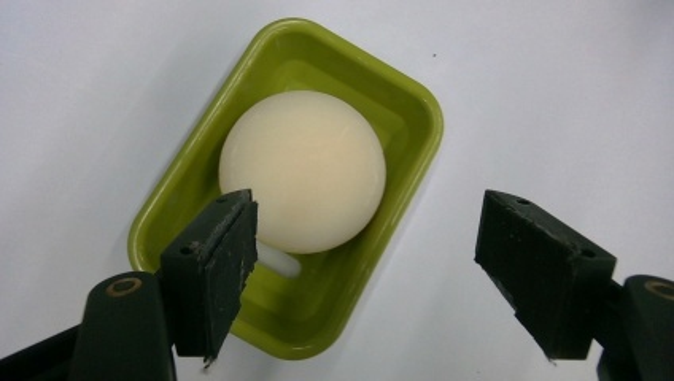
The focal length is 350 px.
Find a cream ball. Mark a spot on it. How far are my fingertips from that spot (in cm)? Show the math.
Where the fingertips would meet: pixel (366, 213), depth ≈ 11.4 cm
Cream ball: pixel (302, 154), depth ≈ 13.0 cm
Forward = object depth − fingertip depth = 13.0 − 11.4 = 1.6 cm
Right of the fingertips ≈ -2.2 cm
Down from the fingertips ≈ -2.1 cm
Total distance = √(forward² + right² + down²) = √(1.6² + (-2.2)² + (-2.1)²) = 3.4 cm
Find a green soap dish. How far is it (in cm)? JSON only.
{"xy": [291, 321], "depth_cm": 15.5}
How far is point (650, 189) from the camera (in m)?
0.198
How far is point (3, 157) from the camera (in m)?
0.163
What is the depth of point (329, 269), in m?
0.159
